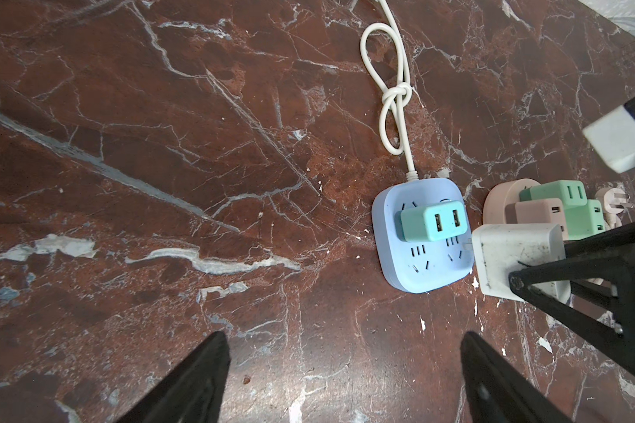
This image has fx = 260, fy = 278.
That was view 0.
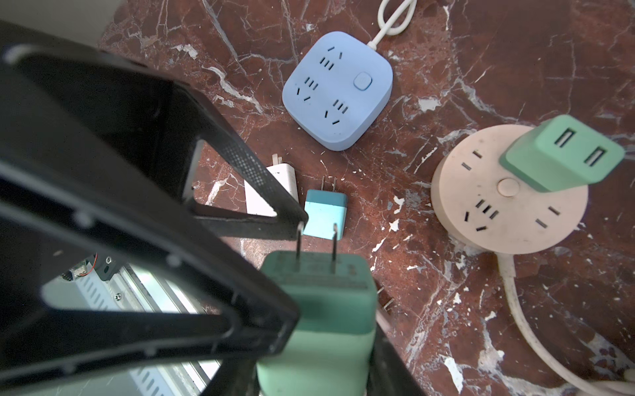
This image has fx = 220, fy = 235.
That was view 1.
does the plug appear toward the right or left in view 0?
right
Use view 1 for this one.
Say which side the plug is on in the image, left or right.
right
